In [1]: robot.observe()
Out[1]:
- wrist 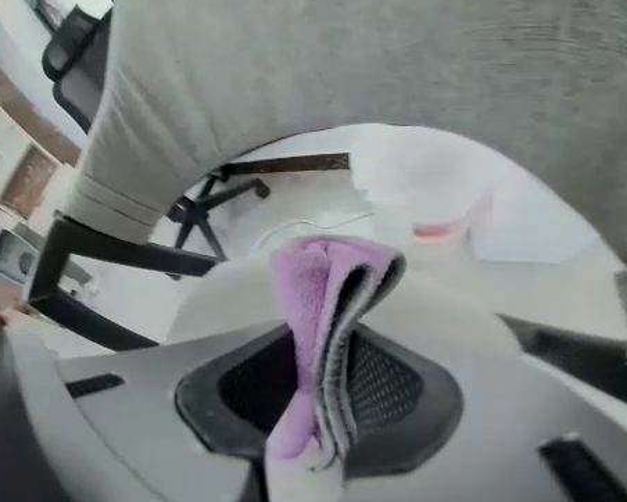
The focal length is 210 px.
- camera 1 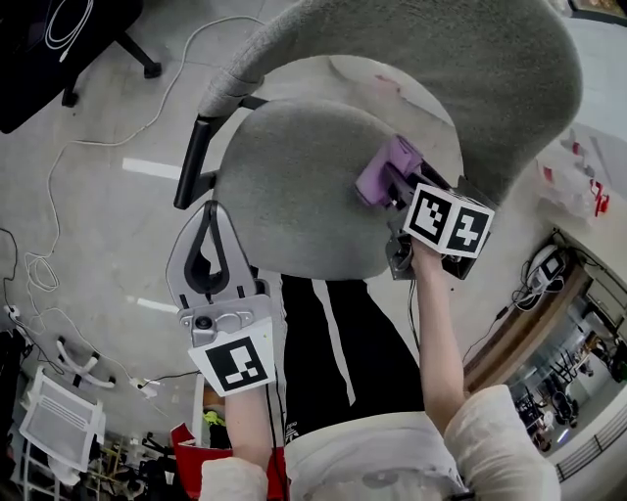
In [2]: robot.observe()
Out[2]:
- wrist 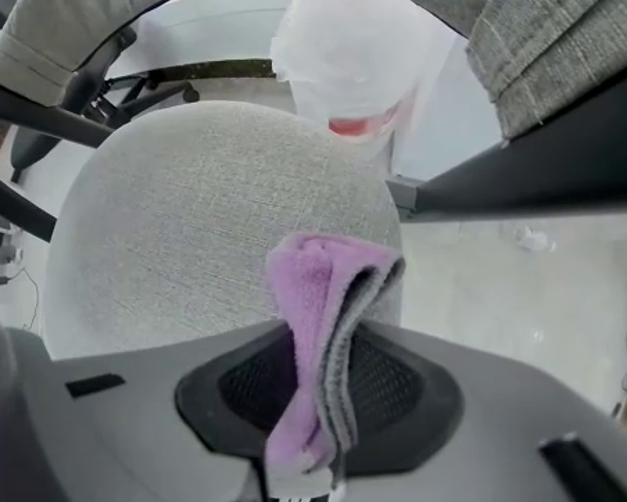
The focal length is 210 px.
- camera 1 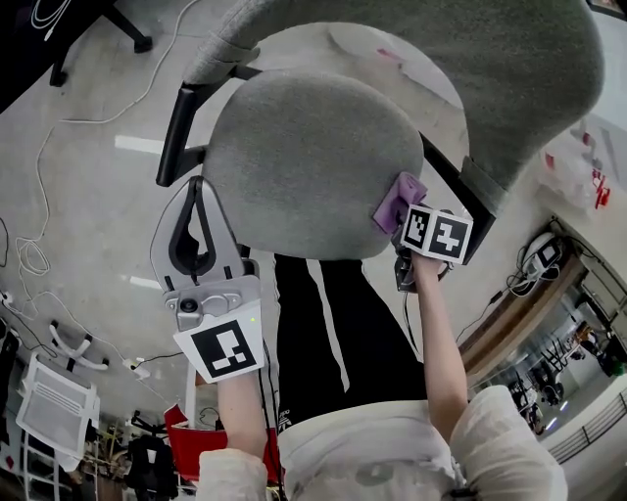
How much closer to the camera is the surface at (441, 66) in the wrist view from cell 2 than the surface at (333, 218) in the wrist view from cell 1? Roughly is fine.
58 cm
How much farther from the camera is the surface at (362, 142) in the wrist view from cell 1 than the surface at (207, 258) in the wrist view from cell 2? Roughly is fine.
17 cm
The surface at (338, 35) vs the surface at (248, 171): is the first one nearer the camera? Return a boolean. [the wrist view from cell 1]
true
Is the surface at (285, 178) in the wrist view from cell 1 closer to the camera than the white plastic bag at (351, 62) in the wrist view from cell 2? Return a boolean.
false
